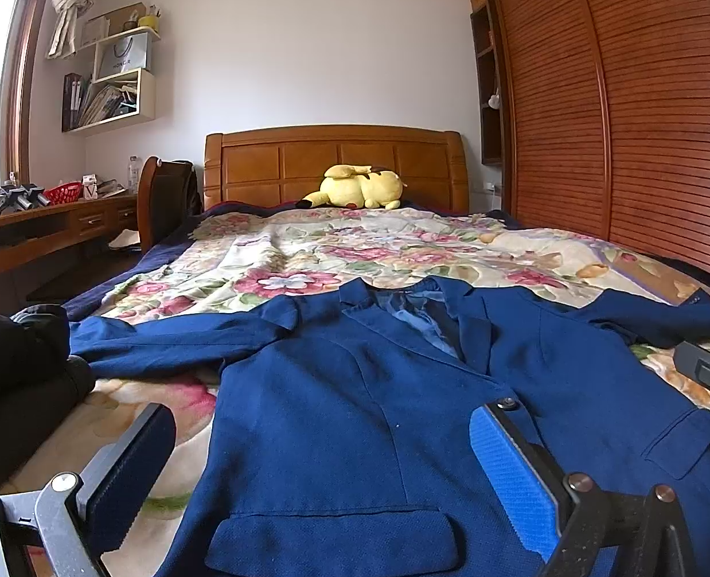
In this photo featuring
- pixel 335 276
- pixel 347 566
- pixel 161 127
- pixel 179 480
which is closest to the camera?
pixel 347 566

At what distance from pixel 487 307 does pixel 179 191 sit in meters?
1.297

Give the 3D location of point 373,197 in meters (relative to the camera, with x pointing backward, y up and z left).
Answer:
(-1.568, 0.410, -0.088)

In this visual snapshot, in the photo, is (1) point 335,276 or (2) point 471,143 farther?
(2) point 471,143

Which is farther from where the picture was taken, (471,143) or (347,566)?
(471,143)

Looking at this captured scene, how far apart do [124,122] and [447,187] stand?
1.828m

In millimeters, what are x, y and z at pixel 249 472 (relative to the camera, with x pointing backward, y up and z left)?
(-199, -118, 66)

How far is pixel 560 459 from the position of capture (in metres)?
0.208

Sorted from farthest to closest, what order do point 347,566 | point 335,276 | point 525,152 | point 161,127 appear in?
point 161,127 > point 525,152 > point 335,276 > point 347,566

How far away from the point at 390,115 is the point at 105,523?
6.702 ft

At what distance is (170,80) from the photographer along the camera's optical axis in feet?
5.092

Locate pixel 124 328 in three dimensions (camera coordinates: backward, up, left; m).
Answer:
(-0.409, -0.051, 0.314)

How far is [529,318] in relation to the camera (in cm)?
45.1

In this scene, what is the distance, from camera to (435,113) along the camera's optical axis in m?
1.829

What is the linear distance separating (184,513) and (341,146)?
1814 millimetres

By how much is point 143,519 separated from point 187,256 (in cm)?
93.4

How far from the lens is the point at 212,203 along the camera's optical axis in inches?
66.53

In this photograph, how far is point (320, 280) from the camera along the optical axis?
68.9cm

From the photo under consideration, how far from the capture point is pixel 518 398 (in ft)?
0.896

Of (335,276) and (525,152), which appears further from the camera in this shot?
(525,152)

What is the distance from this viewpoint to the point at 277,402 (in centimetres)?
26.3

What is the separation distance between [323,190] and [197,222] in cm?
58.9

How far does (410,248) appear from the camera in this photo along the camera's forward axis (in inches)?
41.21
